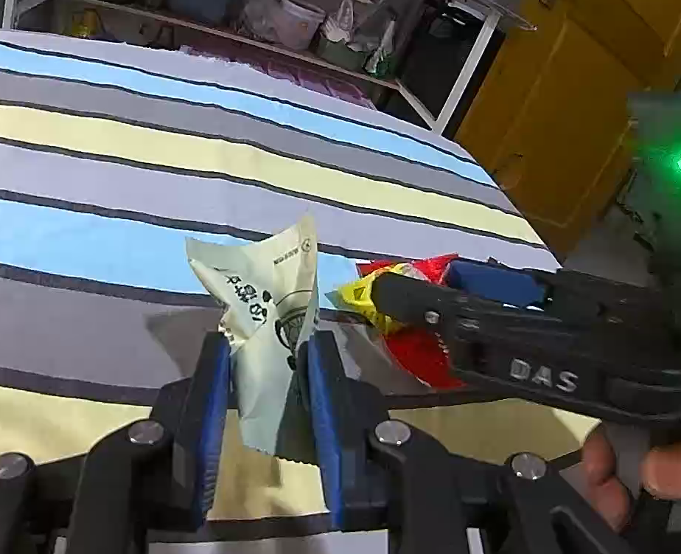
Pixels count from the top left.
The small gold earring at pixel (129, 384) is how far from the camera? I can't spot any small gold earring.
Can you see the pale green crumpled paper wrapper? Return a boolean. true
